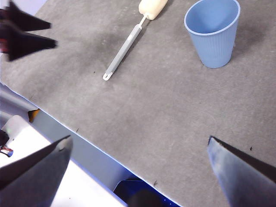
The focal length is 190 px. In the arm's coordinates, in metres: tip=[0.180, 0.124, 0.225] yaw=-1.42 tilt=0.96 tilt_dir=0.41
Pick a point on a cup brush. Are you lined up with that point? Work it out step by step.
Cup brush: at (129, 41)
Where the gripper would land if it went straight down: (187, 186)
Error right in the picture: about -0.099 m
Error up in the picture: about 0.338 m
Picture right, in the arm's axes = (cos(yaw), sin(yaw)) = (cos(-1.42), sin(-1.42)) = (0.150, -0.989)
Picture up, in the arm's axes = (-sin(yaw), cos(yaw)) = (0.989, 0.150)
Move = error right * picture right + error up * picture up = -0.099 * (0.150, -0.989) + 0.338 * (0.989, 0.150) = (0.319, 0.149) m
Goal = tip + move = (0.180, 0.124) + (0.319, 0.149) = (0.499, 0.273) m
Length of the move = sqrt(0.319^2 + 0.149^2) = 0.352 m
Lined up (within 0.02 m)? 0.352 >= 0.02, so no
